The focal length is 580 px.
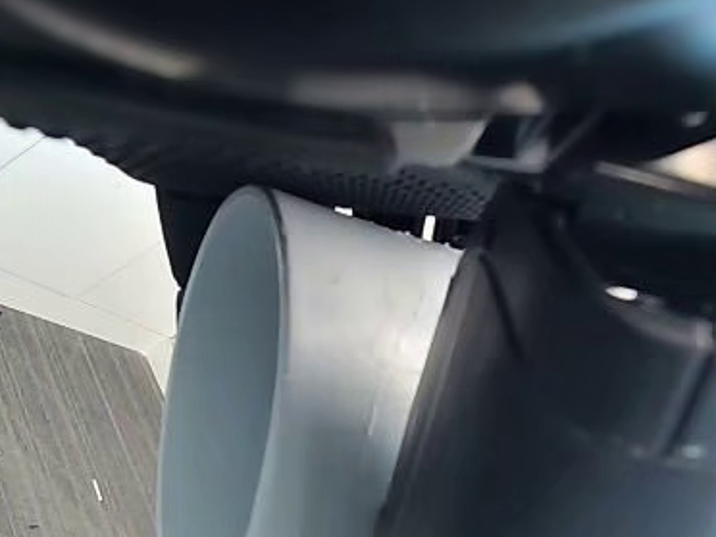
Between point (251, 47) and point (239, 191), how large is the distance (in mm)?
65

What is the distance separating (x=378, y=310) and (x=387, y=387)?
12mm

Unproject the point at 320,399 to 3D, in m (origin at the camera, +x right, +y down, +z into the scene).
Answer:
(-0.005, 0.019, 0.082)

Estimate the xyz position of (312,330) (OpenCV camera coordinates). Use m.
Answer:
(-0.007, 0.009, 0.084)

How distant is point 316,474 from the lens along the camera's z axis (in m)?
0.080

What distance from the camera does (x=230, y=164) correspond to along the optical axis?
3.85 inches

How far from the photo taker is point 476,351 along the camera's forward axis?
0.057 m

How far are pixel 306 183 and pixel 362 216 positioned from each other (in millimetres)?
14

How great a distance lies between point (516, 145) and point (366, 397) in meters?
0.044

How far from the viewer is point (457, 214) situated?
0.375ft

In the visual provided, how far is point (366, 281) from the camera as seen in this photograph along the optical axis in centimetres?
9.2

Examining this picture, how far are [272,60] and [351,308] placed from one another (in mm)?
45

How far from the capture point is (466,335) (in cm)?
5.9

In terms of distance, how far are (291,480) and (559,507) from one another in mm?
41

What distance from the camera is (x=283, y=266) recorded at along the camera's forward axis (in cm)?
8.9

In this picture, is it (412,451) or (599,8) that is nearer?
(599,8)

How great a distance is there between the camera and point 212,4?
4.8 cm

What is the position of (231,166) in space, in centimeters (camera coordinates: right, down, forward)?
(-2.0, -1.6, 10.0)

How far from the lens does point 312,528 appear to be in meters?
0.080
